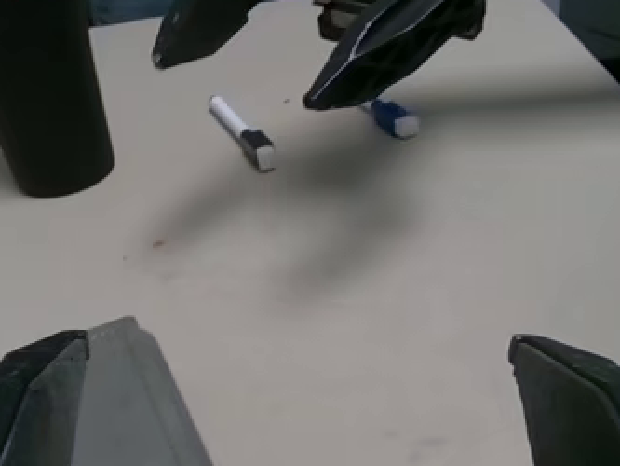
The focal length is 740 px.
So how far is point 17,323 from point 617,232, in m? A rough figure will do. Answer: 0.25 m
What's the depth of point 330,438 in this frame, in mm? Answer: 231 mm
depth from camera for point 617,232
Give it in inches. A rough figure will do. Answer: 12 in
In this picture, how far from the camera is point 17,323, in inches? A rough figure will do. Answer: 12 in
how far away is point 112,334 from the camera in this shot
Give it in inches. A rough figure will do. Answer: 10 in
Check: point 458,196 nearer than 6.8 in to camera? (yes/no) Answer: no
